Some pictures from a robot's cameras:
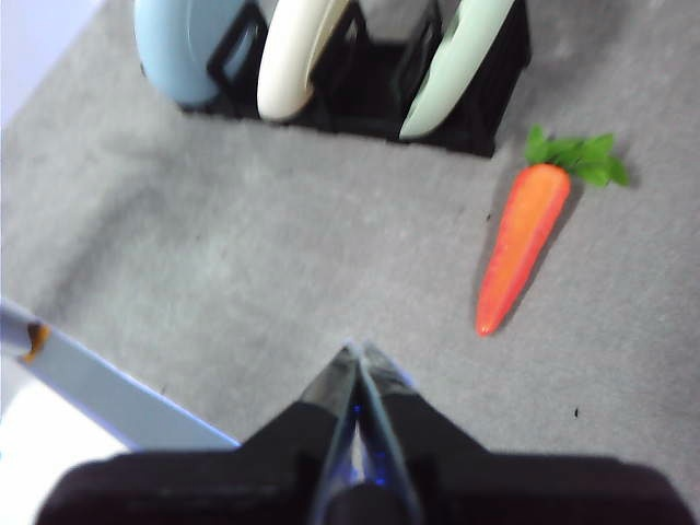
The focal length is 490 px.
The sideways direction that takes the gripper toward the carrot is right.
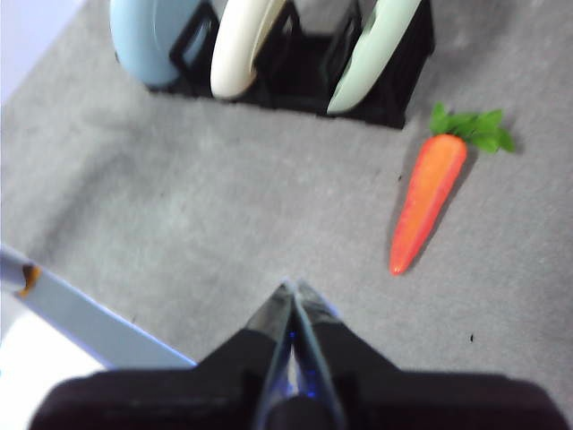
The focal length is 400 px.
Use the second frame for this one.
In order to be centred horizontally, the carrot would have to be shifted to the left.
